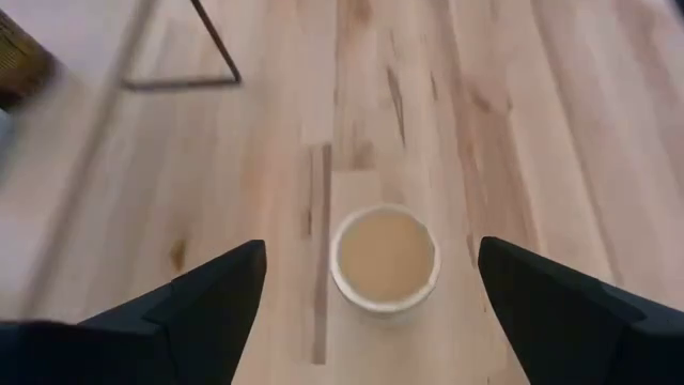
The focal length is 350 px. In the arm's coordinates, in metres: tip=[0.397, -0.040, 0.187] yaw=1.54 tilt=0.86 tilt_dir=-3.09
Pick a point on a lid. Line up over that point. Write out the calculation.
Lid: pixel (386, 260)
Spot straight below the gripper: (379, 303)
Error right in the image ≈ 0.004 m
Error up in the image ≈ 0.021 m
Image right, in the arm's axes = (cos(yaw), sin(yaw)) = (cos(1.54), sin(1.54)) = (0.031, 1.000)
Image up, in the arm's axes = (-sin(yaw), cos(yaw)) = (-1.000, 0.031)
Move = error right · image right + error up · image up = 0.004 · (0.031, 1.000) + 0.021 · (-1.000, 0.031) = (-0.021, 0.005) m
New position = tip + move = (0.397, -0.040) + (-0.021, 0.005) = (0.376, -0.035) m
Distance to move = √((-0.021)² + 0.005²) = 0.022 m
Lined up before moving (within 0.02 m)? 0.022 ≥ 0.02, so no
